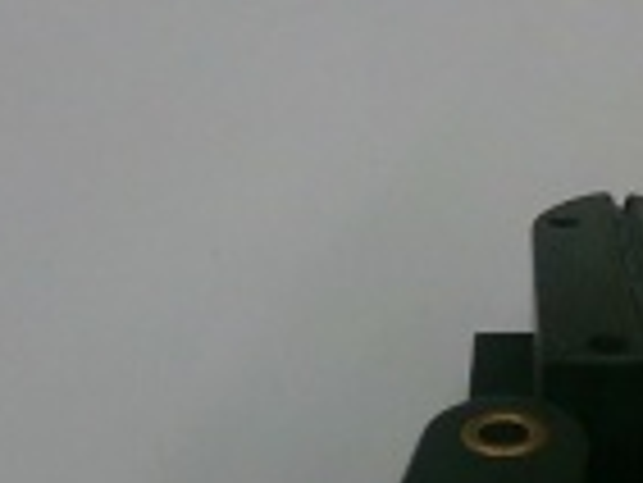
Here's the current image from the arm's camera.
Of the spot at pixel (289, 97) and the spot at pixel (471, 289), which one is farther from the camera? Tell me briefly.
It would be the spot at pixel (289, 97).
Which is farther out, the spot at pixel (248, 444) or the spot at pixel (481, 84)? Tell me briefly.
The spot at pixel (481, 84) is further.
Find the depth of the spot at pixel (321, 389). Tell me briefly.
About 14.5cm.
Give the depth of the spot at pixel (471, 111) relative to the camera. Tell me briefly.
Close to 17.2cm.
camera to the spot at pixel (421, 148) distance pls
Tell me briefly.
The depth is 16.9cm.
